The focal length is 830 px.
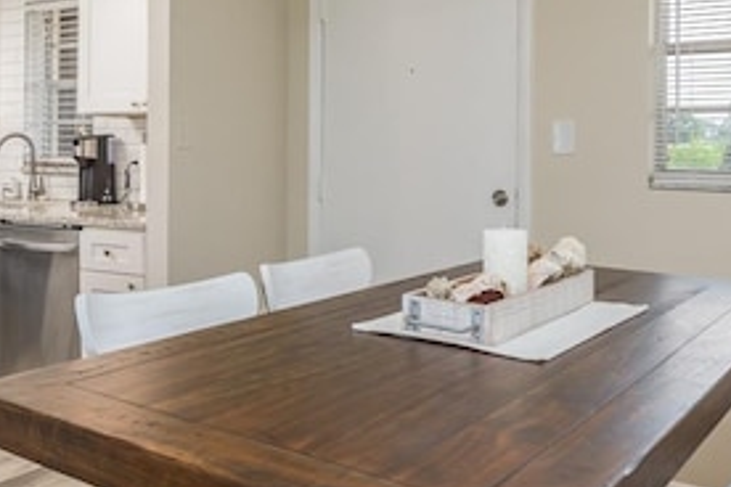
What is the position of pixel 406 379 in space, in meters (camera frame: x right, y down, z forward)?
(0.06, 0.20, 1.27)

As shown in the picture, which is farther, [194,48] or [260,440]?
[194,48]

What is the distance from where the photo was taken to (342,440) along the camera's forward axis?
1015 millimetres

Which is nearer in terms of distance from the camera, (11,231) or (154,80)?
(154,80)

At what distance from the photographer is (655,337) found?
1.54 m

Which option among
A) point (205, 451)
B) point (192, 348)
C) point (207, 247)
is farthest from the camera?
point (207, 247)

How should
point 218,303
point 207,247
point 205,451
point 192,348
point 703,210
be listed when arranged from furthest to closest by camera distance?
point 207,247, point 703,210, point 218,303, point 192,348, point 205,451

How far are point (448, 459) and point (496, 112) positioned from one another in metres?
2.49

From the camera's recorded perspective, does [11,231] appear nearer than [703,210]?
No

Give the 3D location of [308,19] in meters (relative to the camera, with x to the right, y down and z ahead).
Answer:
(-0.26, -1.04, 3.73)

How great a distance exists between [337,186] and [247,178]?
1.34ft

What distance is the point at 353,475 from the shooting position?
911 mm

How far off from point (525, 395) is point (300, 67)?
2840 millimetres

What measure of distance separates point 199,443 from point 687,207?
2.37m

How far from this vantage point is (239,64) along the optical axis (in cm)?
355

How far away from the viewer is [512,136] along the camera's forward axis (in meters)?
3.26

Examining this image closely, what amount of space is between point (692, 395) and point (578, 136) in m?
2.04

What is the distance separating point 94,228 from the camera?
150 inches

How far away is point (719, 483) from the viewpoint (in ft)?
9.77

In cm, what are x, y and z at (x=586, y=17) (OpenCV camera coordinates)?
(83, -86, 304)

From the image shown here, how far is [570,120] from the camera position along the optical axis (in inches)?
122

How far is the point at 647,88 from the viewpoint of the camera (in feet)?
9.68

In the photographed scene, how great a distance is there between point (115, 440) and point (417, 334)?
26.0 inches
